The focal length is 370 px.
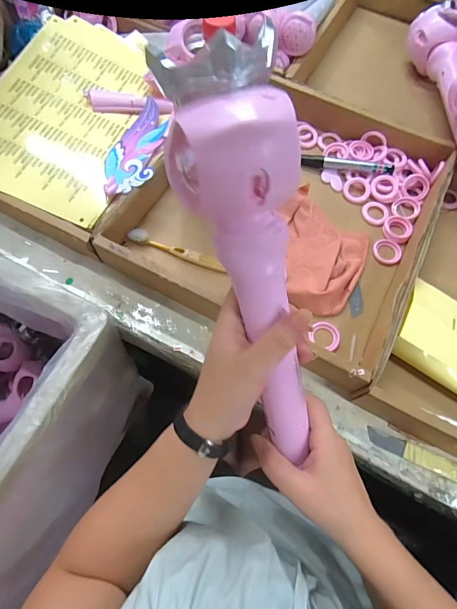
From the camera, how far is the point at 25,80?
1.658 feet

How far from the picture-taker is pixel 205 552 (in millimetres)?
277

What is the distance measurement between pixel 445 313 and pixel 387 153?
0.26 meters

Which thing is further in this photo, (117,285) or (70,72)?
(70,72)

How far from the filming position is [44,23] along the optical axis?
0.54 m

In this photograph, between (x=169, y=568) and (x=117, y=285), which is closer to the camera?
(x=169, y=568)

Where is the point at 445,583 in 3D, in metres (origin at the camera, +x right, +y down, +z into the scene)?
(0.464, 0.597, 0.785)

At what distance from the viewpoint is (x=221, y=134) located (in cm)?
18.8

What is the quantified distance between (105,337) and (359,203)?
38.8cm

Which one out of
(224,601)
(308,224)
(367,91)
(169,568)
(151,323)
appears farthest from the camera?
(367,91)

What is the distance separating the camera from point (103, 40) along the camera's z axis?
1.802 feet

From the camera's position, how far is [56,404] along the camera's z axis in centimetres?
37.7

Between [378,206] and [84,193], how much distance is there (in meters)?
0.40

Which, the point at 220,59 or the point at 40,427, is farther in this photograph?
the point at 40,427

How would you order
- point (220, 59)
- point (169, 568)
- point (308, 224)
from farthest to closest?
point (308, 224) → point (169, 568) → point (220, 59)

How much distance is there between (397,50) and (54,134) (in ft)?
1.98

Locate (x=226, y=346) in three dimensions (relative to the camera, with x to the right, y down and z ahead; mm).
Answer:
(-2, 31, 273)

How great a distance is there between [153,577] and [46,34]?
68.0cm

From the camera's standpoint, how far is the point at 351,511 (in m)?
0.30

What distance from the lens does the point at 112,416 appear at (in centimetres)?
57.5

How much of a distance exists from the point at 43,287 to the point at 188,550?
1.014ft

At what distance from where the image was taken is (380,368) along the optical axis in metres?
0.38

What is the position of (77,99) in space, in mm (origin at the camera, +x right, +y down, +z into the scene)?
(-211, -287, 514)
